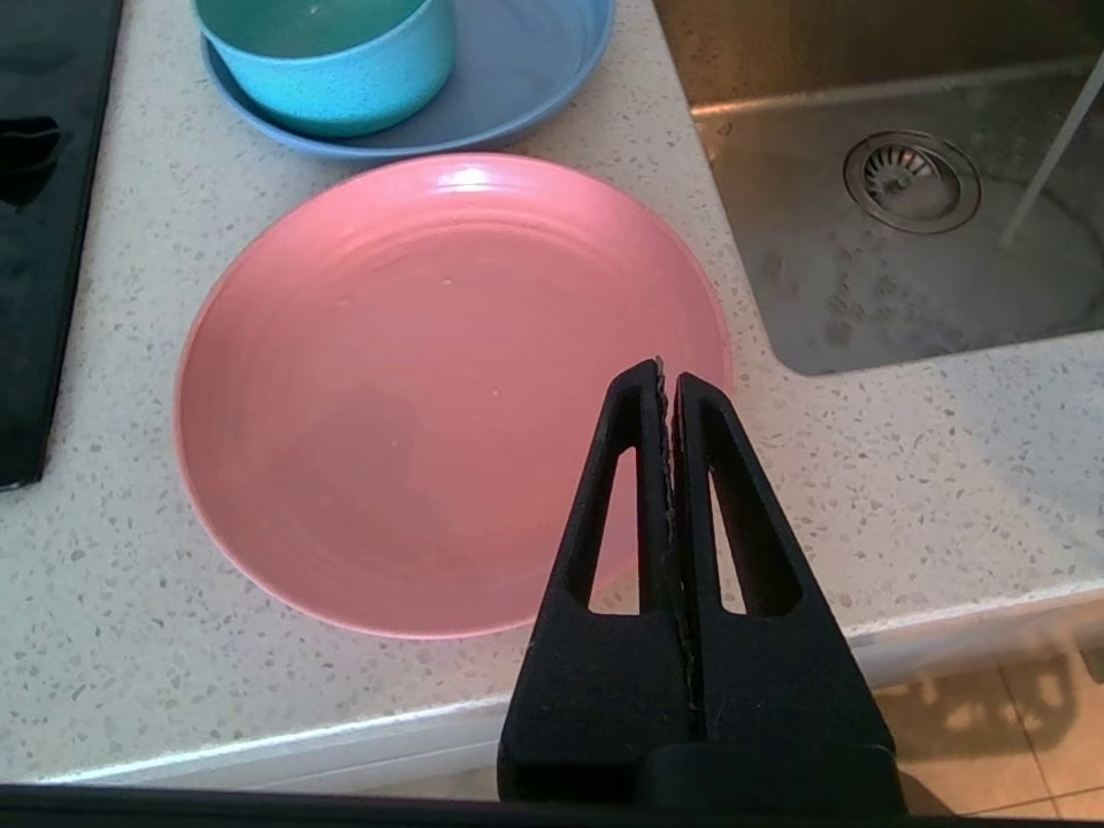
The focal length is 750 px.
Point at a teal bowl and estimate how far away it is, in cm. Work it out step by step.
Pixel: (332, 70)
Endpoints: (225, 69), (452, 69)
Size in the image = 452 − 225 = 227 px
Actual size ≈ 10.0 cm
Distance = focal length × actual size ÷ size in the image = 750 × 10.0 ÷ 227 = 33.0 cm
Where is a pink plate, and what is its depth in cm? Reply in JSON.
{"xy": [401, 390], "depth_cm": 30.0}
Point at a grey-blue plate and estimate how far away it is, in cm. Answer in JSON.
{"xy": [527, 79], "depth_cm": 37.8}
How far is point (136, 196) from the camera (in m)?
0.348
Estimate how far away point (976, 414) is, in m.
0.301
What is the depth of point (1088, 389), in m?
0.305
